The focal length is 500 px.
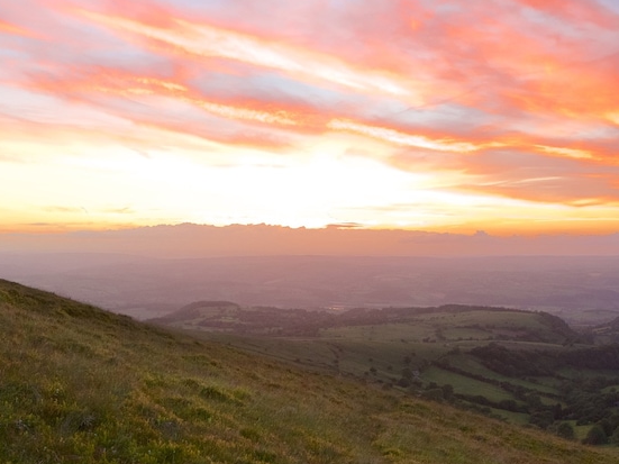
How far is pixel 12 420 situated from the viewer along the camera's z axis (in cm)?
1109

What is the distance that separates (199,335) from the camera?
70.0 m

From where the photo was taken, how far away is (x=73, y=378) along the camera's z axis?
15.0 meters

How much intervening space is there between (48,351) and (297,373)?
2812 centimetres

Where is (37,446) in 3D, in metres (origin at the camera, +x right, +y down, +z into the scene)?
(-5.81, 4.56, 10.47)

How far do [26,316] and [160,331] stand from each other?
16.5 metres

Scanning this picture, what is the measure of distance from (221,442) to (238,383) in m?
14.0

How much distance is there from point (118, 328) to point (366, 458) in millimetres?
25877

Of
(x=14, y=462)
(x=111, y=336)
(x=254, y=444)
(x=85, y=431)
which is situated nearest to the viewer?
(x=14, y=462)

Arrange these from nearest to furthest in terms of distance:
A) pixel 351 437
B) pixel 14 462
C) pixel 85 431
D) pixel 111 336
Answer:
pixel 14 462 → pixel 85 431 → pixel 351 437 → pixel 111 336

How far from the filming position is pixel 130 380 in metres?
17.4

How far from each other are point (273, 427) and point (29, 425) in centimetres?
869

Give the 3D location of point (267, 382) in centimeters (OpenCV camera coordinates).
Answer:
(-281, 975, 3266)

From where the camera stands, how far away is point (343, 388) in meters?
42.2

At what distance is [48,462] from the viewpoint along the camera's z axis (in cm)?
1011

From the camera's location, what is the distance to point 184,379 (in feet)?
71.5

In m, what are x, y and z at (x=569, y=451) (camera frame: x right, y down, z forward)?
(17.35, 14.76, 35.26)

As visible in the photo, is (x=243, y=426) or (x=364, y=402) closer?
(x=243, y=426)

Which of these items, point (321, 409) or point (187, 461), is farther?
point (321, 409)

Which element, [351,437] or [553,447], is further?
[553,447]

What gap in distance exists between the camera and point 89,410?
12827 millimetres

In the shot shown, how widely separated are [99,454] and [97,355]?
1144 centimetres

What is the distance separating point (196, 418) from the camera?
15457mm
